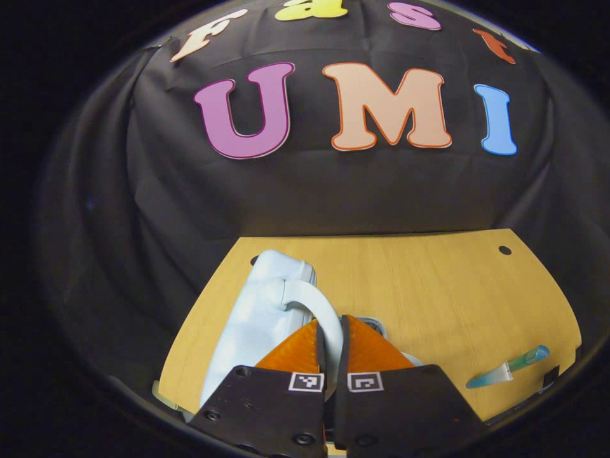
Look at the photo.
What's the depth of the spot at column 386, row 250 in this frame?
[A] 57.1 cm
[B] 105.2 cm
A
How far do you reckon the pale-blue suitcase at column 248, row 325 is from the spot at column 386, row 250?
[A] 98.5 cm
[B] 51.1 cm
B
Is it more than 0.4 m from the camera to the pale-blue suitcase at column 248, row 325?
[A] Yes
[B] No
B
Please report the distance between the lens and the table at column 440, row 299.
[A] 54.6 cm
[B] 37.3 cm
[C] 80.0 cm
B
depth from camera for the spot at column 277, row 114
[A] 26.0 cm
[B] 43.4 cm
B
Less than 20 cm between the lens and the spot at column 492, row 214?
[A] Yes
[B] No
B
